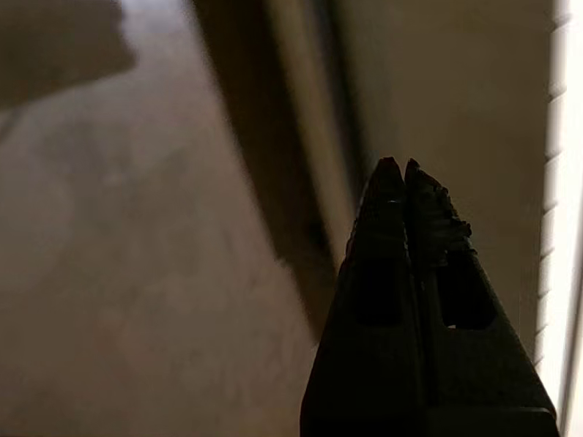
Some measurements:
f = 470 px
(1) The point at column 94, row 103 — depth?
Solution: 50.0 cm
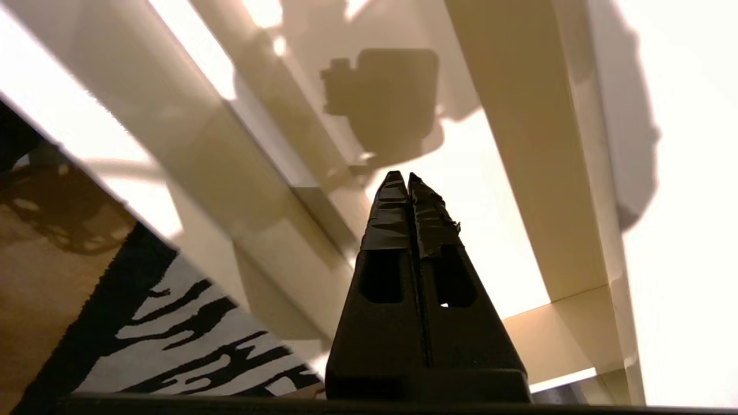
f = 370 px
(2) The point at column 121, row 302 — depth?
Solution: 72.5 cm
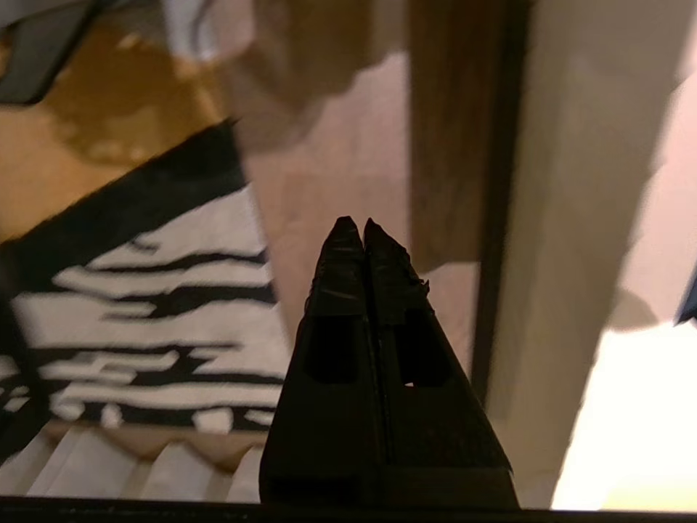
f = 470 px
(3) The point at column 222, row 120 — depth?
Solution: 55.5 cm
